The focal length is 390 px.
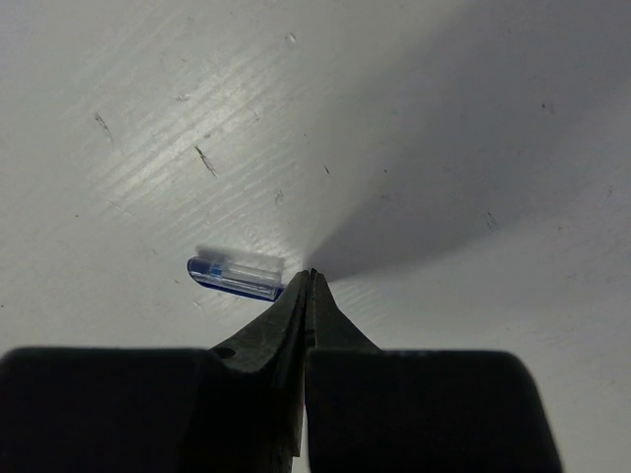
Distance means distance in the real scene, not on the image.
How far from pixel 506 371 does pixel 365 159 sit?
0.10 metres

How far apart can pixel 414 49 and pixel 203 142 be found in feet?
0.24

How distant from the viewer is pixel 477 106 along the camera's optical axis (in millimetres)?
119

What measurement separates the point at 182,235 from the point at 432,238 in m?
0.10

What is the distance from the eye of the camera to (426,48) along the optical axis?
4.45 inches

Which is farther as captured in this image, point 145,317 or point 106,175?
point 145,317

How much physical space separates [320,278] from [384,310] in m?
0.04

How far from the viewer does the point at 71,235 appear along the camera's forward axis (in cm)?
15.6

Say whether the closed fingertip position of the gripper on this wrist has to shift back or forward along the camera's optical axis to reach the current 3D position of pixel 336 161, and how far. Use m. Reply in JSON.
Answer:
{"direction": "back", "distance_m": 0.018}

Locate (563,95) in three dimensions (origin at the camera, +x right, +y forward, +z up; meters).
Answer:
(0.072, 0.115, 0.042)

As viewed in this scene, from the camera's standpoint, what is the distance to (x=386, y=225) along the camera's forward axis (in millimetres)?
141

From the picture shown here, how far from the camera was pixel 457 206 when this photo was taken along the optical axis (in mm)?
135

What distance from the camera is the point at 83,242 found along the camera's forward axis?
157 mm

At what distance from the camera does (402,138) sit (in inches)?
4.95

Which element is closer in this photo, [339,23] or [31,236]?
[339,23]

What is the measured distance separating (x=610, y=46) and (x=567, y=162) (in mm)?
34

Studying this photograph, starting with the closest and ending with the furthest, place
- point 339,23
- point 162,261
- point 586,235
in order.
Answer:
1. point 339,23
2. point 586,235
3. point 162,261

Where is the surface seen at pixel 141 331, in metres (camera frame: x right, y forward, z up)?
(-0.084, 0.178, -0.045)

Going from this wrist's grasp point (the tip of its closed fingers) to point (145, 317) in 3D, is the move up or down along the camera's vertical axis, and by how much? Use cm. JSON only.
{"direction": "down", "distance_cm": 1.9}

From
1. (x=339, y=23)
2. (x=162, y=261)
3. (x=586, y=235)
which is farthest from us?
(x=162, y=261)

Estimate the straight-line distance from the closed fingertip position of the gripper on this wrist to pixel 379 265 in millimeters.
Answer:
27

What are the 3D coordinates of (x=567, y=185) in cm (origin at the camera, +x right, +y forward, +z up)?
(8.1, 12.8, 1.6)

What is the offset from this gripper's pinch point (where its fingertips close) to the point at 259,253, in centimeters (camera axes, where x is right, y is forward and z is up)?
(-2.0, 0.3, 1.1)

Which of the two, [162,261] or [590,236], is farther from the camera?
[162,261]

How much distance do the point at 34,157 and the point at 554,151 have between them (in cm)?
18.2

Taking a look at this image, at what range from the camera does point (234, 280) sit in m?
0.16

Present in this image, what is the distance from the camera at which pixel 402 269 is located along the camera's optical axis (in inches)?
5.87
